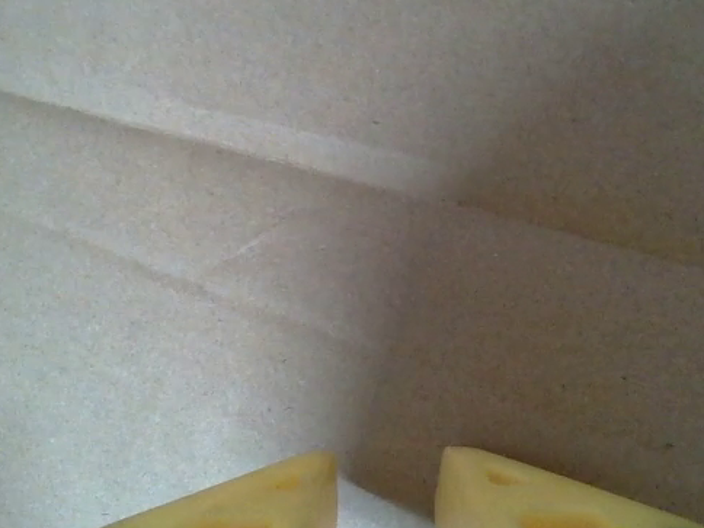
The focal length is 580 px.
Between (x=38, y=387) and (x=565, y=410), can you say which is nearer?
(x=565, y=410)

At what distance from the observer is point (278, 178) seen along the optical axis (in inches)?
4.11

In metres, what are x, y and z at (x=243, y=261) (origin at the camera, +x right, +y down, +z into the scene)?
(-0.020, -0.001, 0.108)

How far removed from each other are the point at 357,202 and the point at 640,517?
0.202 ft

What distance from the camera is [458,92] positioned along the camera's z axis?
9.0 cm

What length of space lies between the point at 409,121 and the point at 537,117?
2.0 cm

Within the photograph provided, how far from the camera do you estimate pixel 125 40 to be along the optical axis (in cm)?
11.8

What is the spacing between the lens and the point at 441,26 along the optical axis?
0.297ft

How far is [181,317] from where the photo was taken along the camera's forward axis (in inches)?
4.55

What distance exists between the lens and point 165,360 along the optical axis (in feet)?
0.386

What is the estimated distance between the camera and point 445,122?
0.091 metres

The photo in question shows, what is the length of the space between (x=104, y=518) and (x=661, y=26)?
14.1 centimetres

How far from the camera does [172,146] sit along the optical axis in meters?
0.114

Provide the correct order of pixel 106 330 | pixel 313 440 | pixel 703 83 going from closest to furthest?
1. pixel 703 83
2. pixel 313 440
3. pixel 106 330

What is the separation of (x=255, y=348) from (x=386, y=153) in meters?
0.043

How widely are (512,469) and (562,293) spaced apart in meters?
0.027

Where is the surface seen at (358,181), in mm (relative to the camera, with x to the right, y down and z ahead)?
(1, -14, 98)

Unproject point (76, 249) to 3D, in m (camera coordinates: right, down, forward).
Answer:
(-0.060, -0.003, 0.127)

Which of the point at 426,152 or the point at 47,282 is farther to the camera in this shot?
the point at 47,282

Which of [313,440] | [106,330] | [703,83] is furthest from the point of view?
[106,330]

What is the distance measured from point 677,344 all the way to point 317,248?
0.058 m

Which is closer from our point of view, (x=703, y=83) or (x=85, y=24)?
(x=703, y=83)

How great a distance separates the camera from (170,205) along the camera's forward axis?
115 millimetres
